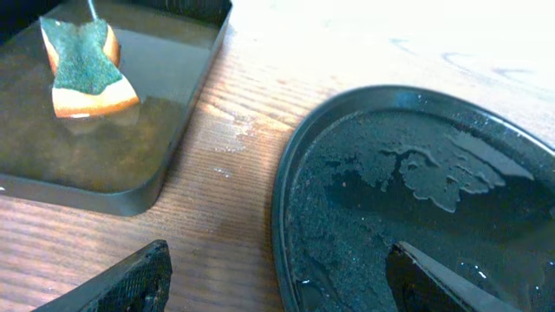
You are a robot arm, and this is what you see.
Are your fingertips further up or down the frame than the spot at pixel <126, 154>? Down
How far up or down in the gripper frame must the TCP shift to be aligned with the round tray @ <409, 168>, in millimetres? Down 56 mm
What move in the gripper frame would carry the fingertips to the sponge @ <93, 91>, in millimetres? Left 140 mm, up 24 mm, forward 139 mm
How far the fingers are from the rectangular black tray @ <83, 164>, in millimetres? Roughly 172 mm
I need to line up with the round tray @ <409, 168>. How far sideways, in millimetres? Right 124 mm
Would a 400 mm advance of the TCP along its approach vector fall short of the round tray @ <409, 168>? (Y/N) N
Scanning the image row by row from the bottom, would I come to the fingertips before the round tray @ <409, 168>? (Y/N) Y
